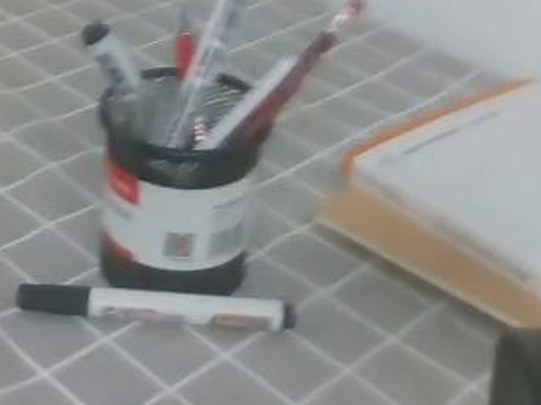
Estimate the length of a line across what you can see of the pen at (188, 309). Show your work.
Real size: about 14.1 cm
Edge pixels: (16, 297), (294, 317)
Apparent size = sqrt((294 - 16)^2 + (317 - 297)^2) = 279 px
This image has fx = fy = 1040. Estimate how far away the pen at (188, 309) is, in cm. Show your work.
Depth = focal length * real size / apparent size = 1040 * 14.1 / 279 = 52.6 cm
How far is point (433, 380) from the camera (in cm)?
50.2
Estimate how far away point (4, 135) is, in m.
0.671
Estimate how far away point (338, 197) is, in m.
0.625
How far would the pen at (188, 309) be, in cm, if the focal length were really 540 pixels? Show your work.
Depth = focal length * real size / apparent size = 540 * 14.1 / 279 = 27.3 cm
